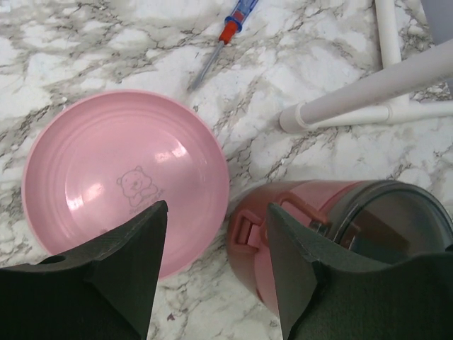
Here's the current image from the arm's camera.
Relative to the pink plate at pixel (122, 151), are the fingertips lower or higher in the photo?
Lower.
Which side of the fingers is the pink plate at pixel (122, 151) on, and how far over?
10.8cm to the left.
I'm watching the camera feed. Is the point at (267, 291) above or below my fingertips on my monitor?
Below.
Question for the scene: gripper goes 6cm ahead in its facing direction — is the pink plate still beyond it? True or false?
True.
